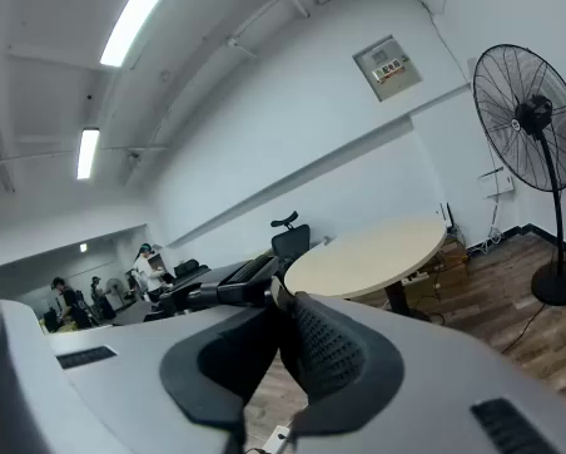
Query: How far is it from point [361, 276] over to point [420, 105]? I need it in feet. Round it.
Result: 6 feet
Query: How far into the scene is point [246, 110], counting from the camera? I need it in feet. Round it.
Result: 7 feet
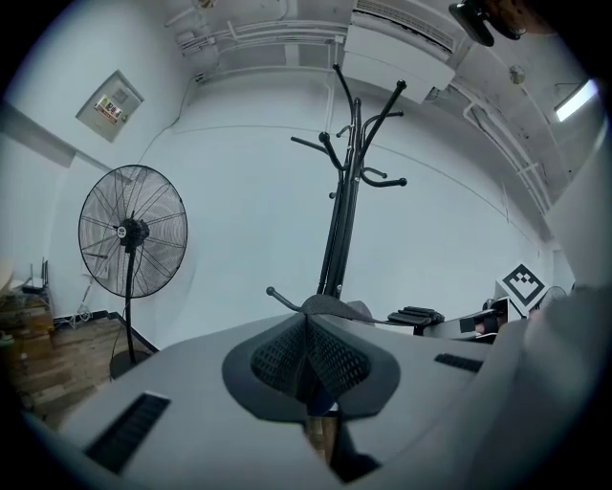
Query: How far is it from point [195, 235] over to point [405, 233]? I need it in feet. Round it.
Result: 5 feet
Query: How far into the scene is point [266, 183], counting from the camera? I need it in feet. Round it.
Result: 3 feet
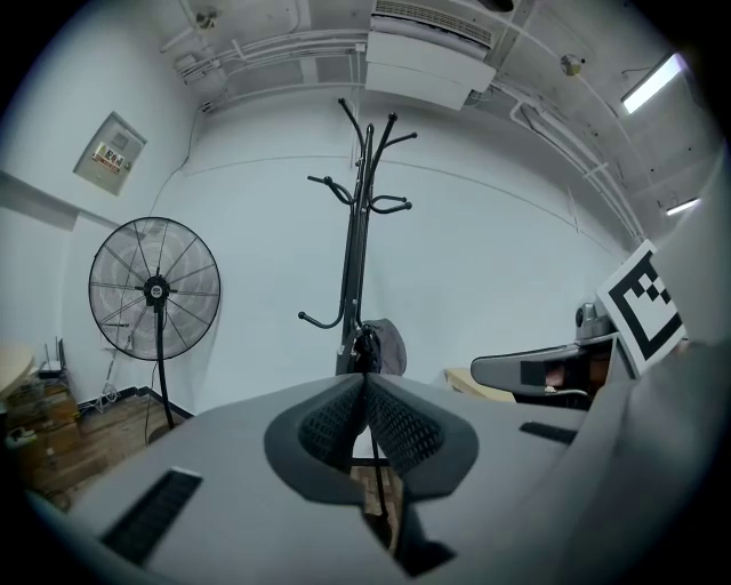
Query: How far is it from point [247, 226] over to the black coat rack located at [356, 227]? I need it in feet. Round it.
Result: 4 feet
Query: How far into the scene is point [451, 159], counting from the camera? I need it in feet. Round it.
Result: 4 feet
